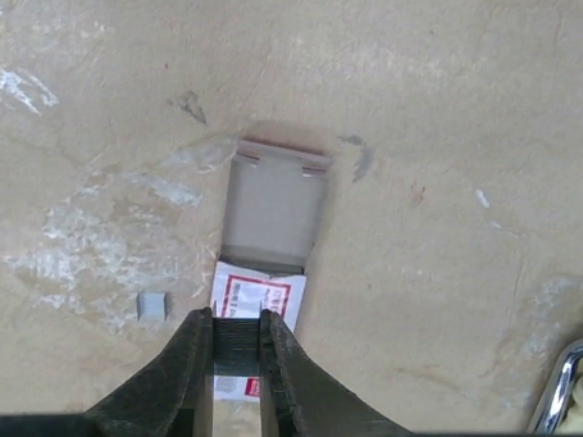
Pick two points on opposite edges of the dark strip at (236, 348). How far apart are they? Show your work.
Actual size ≈ 1.5 cm
Opposite edges: (236, 318), (236, 377)
Size in the image = 377 - 318 = 59 px
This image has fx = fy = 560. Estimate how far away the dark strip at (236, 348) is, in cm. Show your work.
Depth = focal length × actual size / size in the image = 560 × 1.5 / 59 = 14.2 cm
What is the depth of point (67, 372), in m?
0.268
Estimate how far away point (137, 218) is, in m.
0.238
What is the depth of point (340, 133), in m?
0.224
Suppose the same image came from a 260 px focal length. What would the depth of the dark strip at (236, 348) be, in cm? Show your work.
Depth = focal length × actual size / size in the image = 260 × 1.5 / 59 = 6.6 cm
